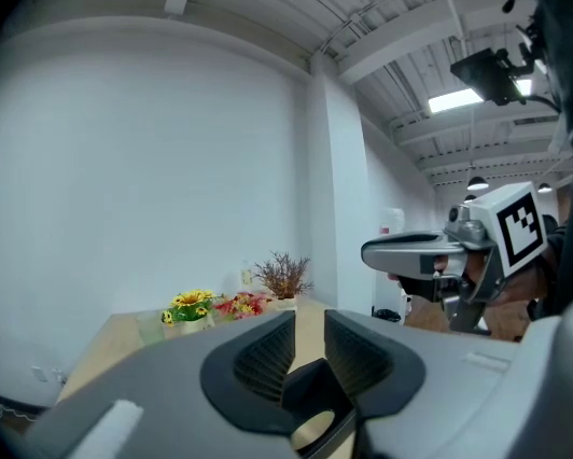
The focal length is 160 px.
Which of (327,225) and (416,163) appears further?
(416,163)

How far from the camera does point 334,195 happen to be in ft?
3.447

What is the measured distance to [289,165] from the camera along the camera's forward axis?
1.134 meters

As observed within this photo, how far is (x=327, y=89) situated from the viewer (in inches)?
43.53

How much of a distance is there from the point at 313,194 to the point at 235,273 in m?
0.766

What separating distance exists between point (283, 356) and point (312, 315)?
2.014ft

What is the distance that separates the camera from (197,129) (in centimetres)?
80.9

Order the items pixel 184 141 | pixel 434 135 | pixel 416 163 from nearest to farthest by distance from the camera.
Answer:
pixel 184 141
pixel 434 135
pixel 416 163

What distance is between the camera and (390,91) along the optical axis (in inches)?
57.09

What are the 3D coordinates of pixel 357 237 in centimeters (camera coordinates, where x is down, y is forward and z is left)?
(6.0, 115.0, -53.1)

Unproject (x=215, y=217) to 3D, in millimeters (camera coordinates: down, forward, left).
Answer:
(-68, 866, 384)

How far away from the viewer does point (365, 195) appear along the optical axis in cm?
123.0

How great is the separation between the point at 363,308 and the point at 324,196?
981 millimetres

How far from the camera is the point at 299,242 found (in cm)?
116.4

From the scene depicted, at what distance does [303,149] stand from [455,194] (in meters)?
4.738

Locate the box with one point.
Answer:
[316, 399]

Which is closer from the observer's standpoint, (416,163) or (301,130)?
(301,130)

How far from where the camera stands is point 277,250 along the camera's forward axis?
3.482ft
